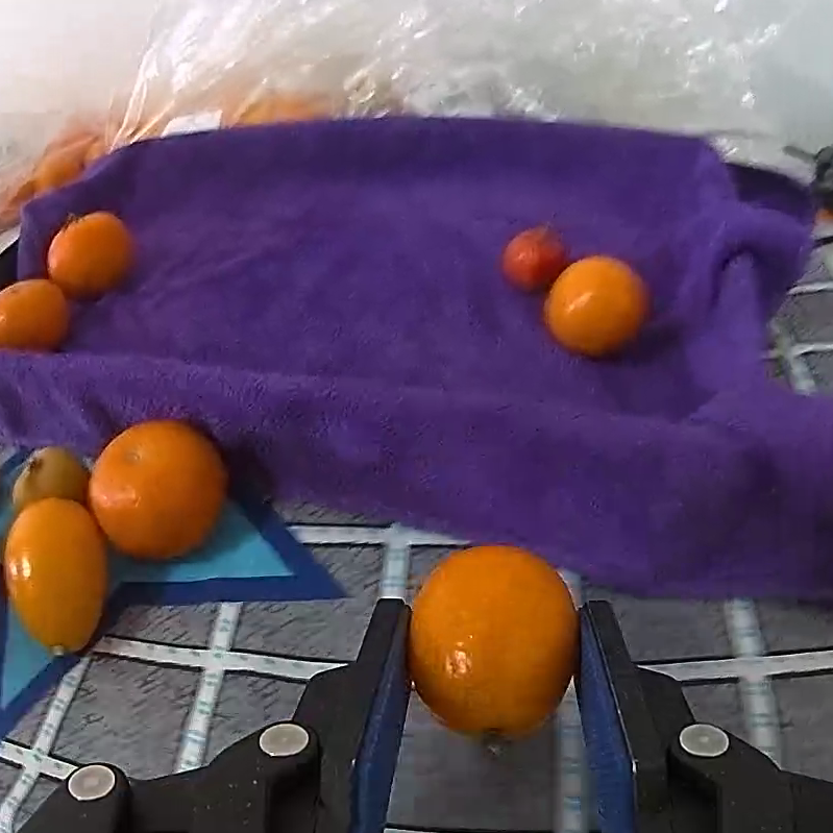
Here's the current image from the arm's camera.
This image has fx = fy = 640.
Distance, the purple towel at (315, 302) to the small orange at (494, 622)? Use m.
0.168 meters
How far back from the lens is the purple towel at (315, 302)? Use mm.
231 millimeters
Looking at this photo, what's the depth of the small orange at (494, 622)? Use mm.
102 millimeters
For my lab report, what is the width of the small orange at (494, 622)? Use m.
0.028 meters
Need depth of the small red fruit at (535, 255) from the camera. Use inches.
8.7 inches
